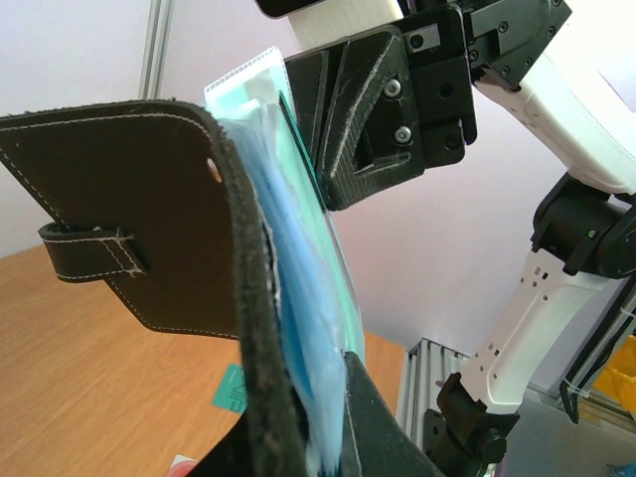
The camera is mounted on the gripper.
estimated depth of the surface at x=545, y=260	404 millimetres
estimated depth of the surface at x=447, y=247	753 millimetres
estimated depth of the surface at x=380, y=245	784 millimetres
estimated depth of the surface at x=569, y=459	632 millimetres
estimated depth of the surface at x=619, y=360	761 millimetres
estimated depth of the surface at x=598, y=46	581 millimetres
